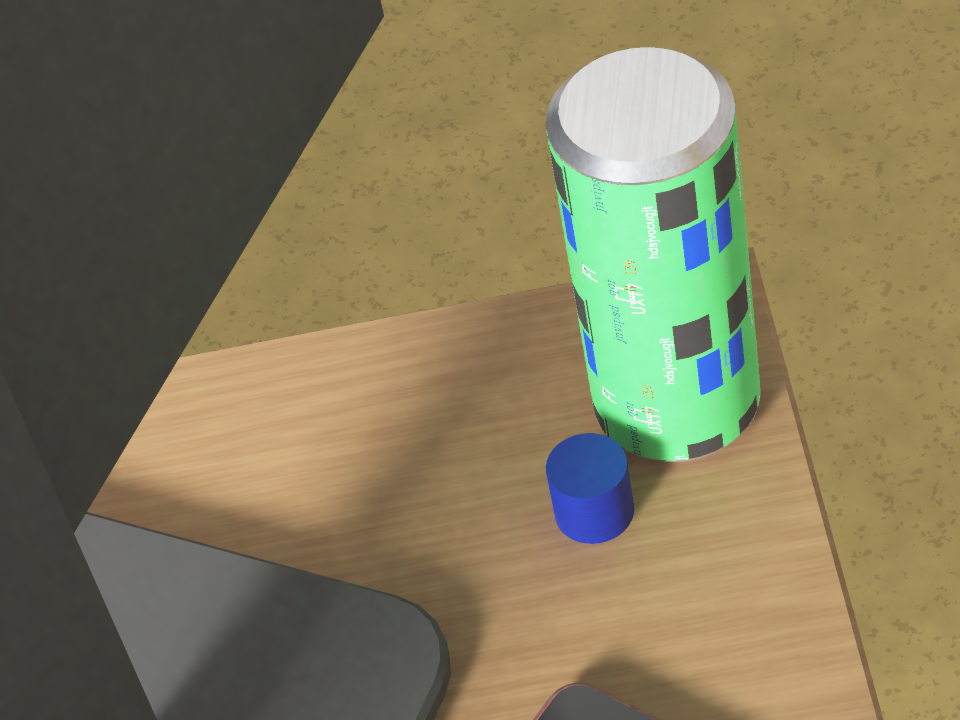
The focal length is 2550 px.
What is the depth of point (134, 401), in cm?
70.5
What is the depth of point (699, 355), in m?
0.754
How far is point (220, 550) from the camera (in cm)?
78.6
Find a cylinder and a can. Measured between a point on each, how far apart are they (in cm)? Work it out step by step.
Cylinder: pixel (590, 488), depth ≈ 76.5 cm
Can: pixel (658, 250), depth ≈ 71.6 cm
Difference in the image plane ≈ 7.1 cm
Depth difference = 76.5 - 71.6 = 4.9 cm
Distance = √(difference in the image plane² + depth difference²) = √(7.1² + 4.9²) = 8.6 cm
